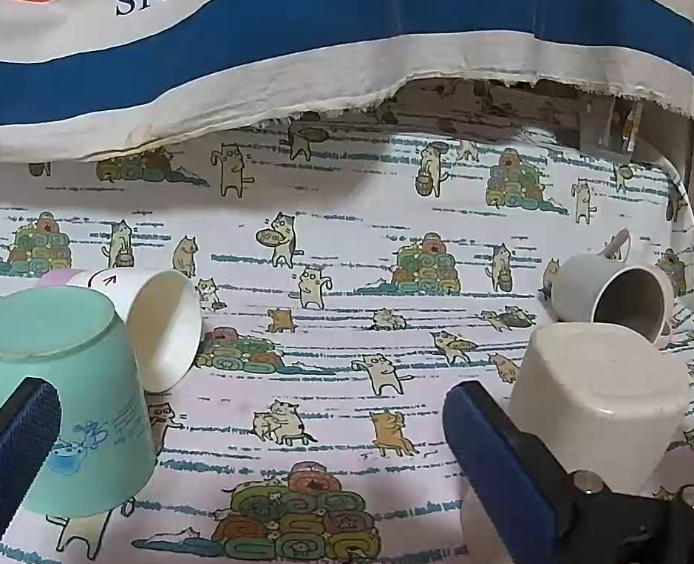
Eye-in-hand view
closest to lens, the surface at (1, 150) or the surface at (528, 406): The surface at (528, 406).
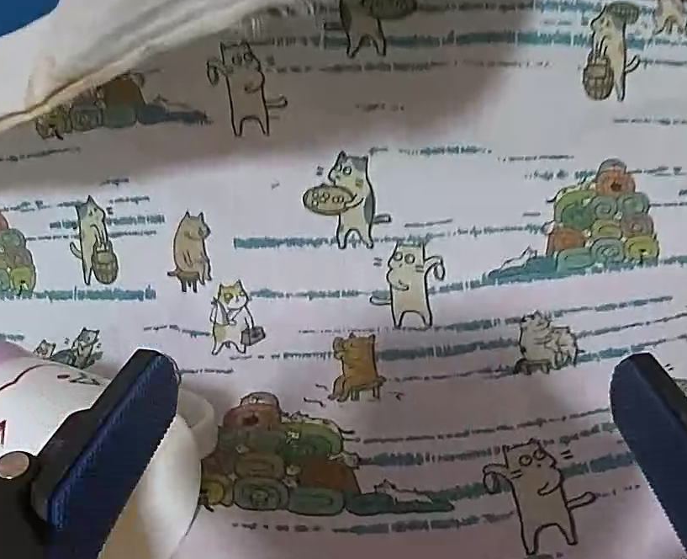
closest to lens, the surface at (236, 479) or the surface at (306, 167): The surface at (236, 479).
